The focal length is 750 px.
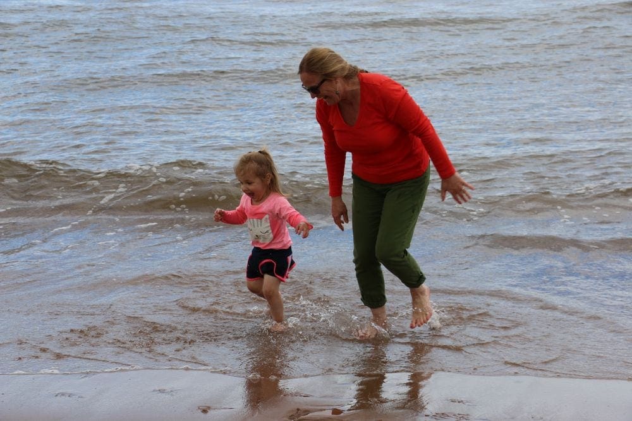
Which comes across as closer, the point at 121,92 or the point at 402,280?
the point at 402,280

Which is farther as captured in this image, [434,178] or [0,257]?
[434,178]

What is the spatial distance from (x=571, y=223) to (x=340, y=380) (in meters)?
4.08

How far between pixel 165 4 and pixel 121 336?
22.5 meters

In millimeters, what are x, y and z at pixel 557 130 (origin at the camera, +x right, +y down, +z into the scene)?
(3606, -1191, 11258)

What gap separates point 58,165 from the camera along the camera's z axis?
9914mm

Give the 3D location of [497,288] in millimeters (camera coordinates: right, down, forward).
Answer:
(1370, 591, 5676)

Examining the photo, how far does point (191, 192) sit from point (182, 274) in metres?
2.78

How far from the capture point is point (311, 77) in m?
4.11

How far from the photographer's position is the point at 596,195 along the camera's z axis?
818 cm

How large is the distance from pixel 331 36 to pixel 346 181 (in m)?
12.7

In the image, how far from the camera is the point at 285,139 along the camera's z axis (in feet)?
37.5

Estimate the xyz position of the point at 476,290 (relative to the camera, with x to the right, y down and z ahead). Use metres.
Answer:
(1.21, 0.60, 5.66)

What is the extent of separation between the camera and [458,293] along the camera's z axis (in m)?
5.63

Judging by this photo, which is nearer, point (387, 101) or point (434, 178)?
point (387, 101)

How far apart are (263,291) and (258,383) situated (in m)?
0.94

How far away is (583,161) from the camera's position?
9570mm

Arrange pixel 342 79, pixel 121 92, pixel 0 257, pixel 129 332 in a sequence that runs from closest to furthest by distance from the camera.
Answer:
1. pixel 342 79
2. pixel 129 332
3. pixel 0 257
4. pixel 121 92

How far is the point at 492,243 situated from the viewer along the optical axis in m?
6.84

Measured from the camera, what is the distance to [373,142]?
428 centimetres

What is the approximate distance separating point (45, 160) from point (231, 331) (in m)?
6.14

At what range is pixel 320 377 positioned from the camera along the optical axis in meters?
4.21

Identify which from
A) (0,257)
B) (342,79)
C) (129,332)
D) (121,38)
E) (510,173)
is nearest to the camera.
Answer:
(342,79)
